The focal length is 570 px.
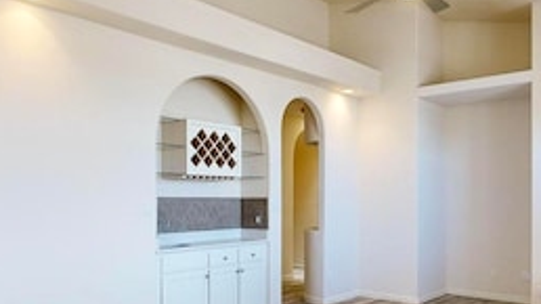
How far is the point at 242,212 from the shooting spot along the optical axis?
6.54 metres

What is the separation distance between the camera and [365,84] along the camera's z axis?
22.9 ft

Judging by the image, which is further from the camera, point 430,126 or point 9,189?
point 430,126

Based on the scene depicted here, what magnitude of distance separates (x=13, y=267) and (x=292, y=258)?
5.85m

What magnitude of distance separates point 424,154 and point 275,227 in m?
2.21

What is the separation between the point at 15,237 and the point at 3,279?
0.96 feet

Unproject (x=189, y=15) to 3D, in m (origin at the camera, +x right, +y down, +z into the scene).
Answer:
(-0.67, -1.12, 4.87)

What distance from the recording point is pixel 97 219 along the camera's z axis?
4423mm

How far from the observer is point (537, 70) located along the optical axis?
6143 mm

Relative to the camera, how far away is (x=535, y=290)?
236 inches

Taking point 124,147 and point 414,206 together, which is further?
point 414,206

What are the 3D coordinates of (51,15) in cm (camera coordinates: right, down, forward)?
(-157, -96, 423)

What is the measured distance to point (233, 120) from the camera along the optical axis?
6423 millimetres

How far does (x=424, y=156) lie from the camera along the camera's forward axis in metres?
7.03

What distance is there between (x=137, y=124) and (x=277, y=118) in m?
1.91

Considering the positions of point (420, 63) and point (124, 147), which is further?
point (420, 63)

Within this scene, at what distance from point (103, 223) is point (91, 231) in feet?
0.41

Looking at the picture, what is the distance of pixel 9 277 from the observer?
3.88 metres

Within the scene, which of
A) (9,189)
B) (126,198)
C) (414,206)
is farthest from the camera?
(414,206)

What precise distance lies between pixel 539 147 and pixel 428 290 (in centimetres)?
222

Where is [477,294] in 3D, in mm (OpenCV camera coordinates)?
(2722, 1891, 7244)

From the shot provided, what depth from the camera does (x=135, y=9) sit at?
444 cm

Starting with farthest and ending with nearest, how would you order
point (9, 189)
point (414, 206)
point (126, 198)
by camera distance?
point (414, 206) → point (126, 198) → point (9, 189)
